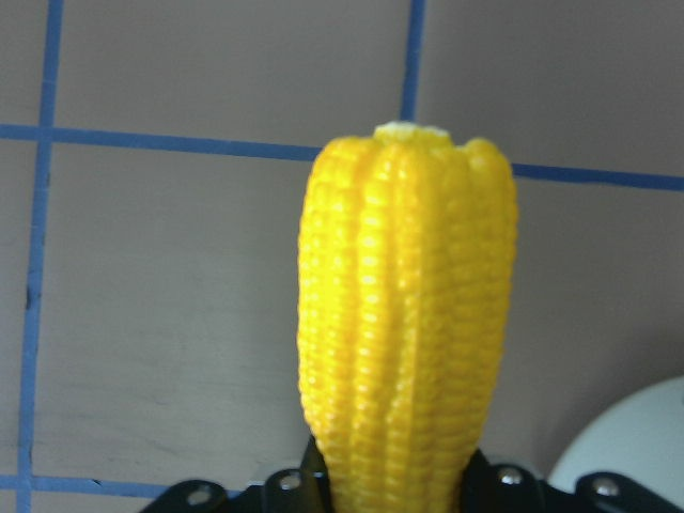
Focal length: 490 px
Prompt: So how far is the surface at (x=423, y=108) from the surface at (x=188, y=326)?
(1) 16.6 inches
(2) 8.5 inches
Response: (2)

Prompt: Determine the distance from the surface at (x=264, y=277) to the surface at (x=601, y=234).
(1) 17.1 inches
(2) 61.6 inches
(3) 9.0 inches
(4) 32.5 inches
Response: (3)

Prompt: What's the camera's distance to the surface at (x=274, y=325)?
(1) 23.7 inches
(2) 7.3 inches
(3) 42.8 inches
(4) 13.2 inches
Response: (4)

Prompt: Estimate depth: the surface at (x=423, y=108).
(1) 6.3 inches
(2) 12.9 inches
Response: (2)

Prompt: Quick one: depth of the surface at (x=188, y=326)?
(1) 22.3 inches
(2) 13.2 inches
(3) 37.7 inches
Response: (2)

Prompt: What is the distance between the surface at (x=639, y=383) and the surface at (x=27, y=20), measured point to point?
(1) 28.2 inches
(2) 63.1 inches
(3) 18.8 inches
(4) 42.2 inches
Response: (3)

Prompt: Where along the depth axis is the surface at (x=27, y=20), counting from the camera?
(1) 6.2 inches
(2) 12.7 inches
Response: (2)

